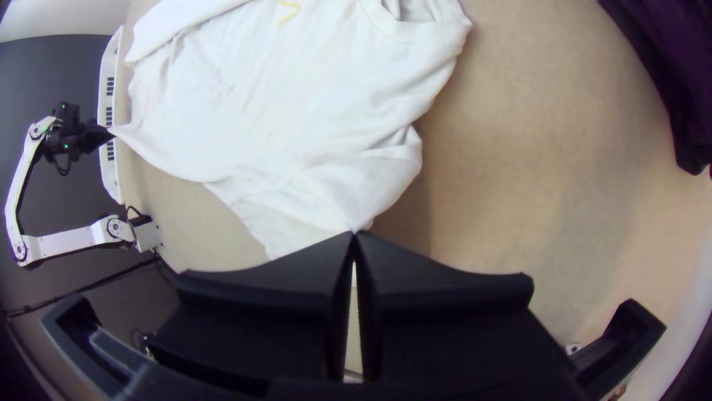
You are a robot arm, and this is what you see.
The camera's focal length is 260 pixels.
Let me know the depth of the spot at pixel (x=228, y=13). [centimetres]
23.5 centimetres.

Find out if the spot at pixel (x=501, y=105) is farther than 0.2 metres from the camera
Nope.

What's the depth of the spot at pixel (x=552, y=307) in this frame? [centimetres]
15.1 centimetres.

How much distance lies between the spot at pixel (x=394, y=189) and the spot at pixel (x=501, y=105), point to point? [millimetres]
97 millimetres.

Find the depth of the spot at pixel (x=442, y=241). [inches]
7.3 inches.

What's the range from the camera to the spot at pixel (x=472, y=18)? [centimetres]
14.7 centimetres.

